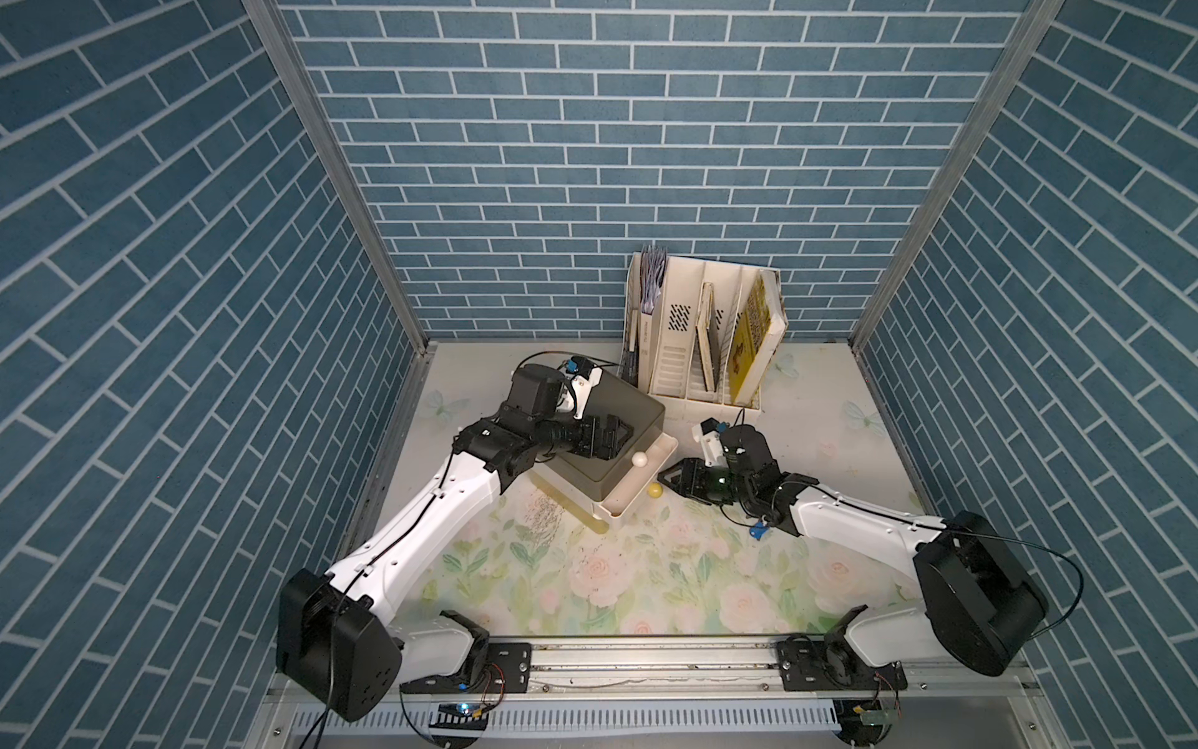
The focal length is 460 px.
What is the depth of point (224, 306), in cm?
64.9
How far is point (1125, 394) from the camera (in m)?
0.608
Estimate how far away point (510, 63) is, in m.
0.775
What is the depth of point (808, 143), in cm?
87.8
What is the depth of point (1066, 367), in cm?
69.0
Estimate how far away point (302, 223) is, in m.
0.811
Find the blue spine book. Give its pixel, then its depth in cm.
(637, 361), 94.6 cm
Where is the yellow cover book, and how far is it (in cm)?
(762, 329), 92.1 cm
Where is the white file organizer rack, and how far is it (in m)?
(696, 334), 0.997 m
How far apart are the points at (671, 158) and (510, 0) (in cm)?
36.2
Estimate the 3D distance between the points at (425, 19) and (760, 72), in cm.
55.4
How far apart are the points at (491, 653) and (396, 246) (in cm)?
86.5
